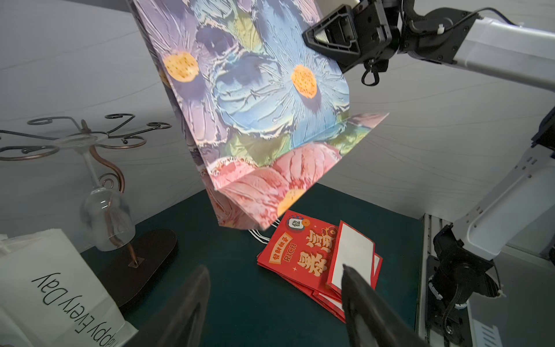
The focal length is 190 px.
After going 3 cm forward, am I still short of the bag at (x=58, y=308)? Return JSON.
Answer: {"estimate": true}
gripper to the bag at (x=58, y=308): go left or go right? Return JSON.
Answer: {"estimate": "left"}
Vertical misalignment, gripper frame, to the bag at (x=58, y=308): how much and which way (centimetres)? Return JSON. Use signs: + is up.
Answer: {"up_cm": -16.4}
